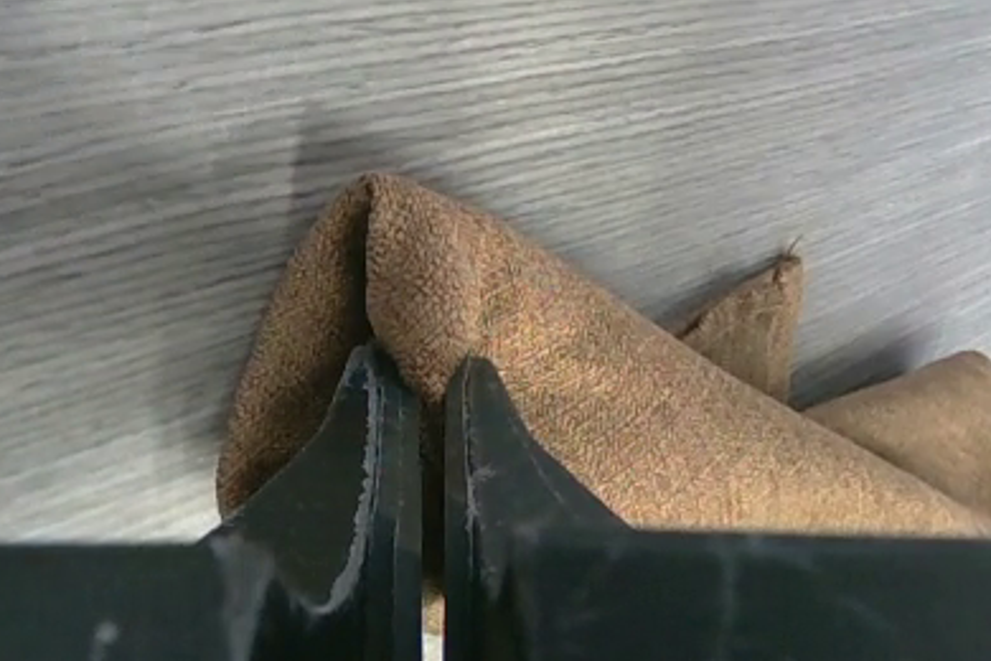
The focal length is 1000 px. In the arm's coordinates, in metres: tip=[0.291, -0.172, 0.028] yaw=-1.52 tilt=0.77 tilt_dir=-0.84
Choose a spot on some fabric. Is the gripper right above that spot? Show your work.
Fabric: at (651, 397)
Going straight down, the gripper lands at: (361, 325)
Gap right in the picture ≈ 0.047 m
Gap up in the picture ≈ -0.021 m
Picture right, in the arm's axes = (cos(yaw), sin(yaw)) = (cos(-1.52), sin(-1.52)) = (0.051, -0.999)
Picture up, in the arm's axes = (-sin(yaw), cos(yaw)) = (0.999, 0.051)
Move = gap right × picture right + gap up × picture up = 0.047 × (0.051, -0.999) + (-0.021) × (0.999, 0.051) = (-0.019, -0.048) m
Target = tip + move = (0.291, -0.172) + (-0.019, -0.048) = (0.272, -0.220) m
Distance to move = √((-0.019)² + (-0.048)²) = 0.052 m
Lined up (within 0.02 m)? 0.052 ≥ 0.02, so no
